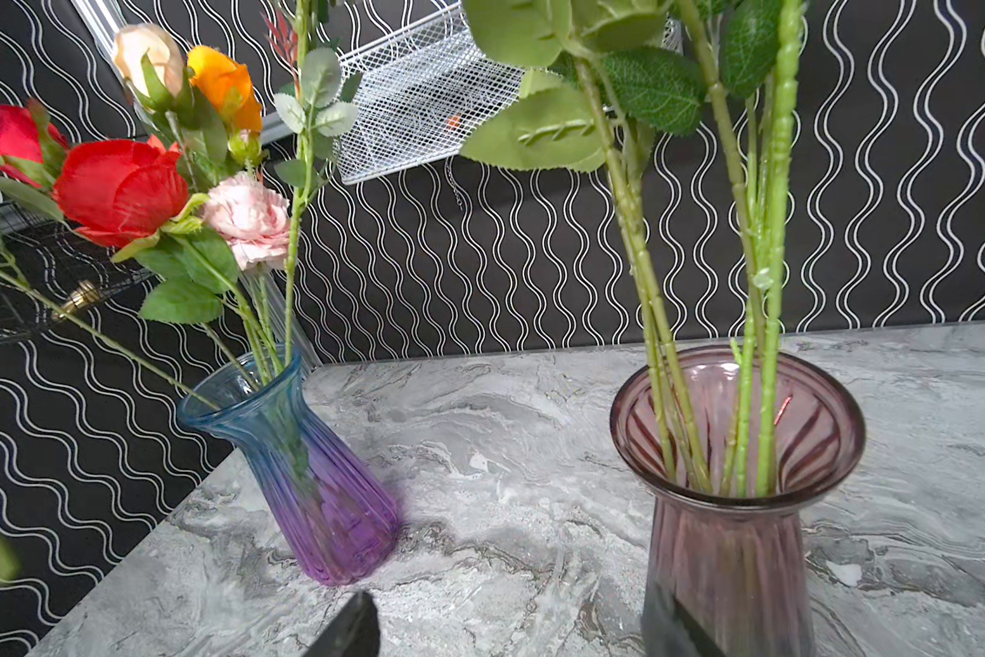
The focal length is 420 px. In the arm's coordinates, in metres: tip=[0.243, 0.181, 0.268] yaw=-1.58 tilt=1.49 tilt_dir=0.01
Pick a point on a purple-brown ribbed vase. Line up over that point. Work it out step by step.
Purple-brown ribbed vase: at (728, 556)
Going straight down, the gripper lands: below the image
Gap right in the image ≈ 0.075 m
Gap up in the image ≈ 0.065 m
Image right, in the arm's axes = (cos(yaw), sin(yaw)) = (cos(-1.58), sin(-1.58)) = (-0.009, -1.000)
Image up, in the arm's axes = (-sin(yaw), cos(yaw)) = (1.000, -0.009)
Move = gap right × image right + gap up × image up = 0.075 × (-0.009, -1.000) + 0.065 × (1.000, -0.009) = (0.064, -0.076) m
Target = tip + move = (0.243, 0.181) + (0.064, -0.076) = (0.307, 0.105) m
Length of the move = √(0.064² + (-0.076)²) = 0.099 m
Lined up before the move (within 0.02 m)? 0.099 ≥ 0.02, so no
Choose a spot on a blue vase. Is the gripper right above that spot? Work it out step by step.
Blue vase: at (335, 511)
Going straight down, the gripper lands: below the image
Gap right in the image ≈ -0.216 m
Gap up in the image ≈ 0.224 m
Image right, in the arm's axes = (cos(yaw), sin(yaw)) = (cos(-1.58), sin(-1.58)) = (-0.009, -1.000)
Image up, in the arm's axes = (-sin(yaw), cos(yaw)) = (1.000, -0.009)
Move = gap right × image right + gap up × image up = -0.216 × (-0.009, -1.000) + 0.224 × (1.000, -0.009) = (0.226, 0.214) m
Target = tip + move = (0.243, 0.181) + (0.226, 0.214) = (0.469, 0.395) m
Length of the move = √(0.226² + 0.214²) = 0.311 m
Lined up (within 0.02 m)? 0.311 ≥ 0.02, so no
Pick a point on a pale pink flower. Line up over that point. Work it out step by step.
Pale pink flower: at (246, 210)
Going straight down, the gripper lands: below the image
Gap right in the image ≈ -0.183 m
Gap up in the image ≈ 0.283 m
Image right, in the arm's axes = (cos(yaw), sin(yaw)) = (cos(-1.58), sin(-1.58)) = (-0.009, -1.000)
Image up, in the arm's axes = (-sin(yaw), cos(yaw)) = (1.000, -0.009)
Move = gap right × image right + gap up × image up = -0.183 × (-0.009, -1.000) + 0.283 × (1.000, -0.009) = (0.285, 0.180) m
Target = tip + move = (0.243, 0.181) + (0.285, 0.180) = (0.528, 0.361) m
Length of the move = √(0.285² + 0.180²) = 0.337 m
Lined up before the move (within 0.02 m)? 0.337 ≥ 0.02, so no
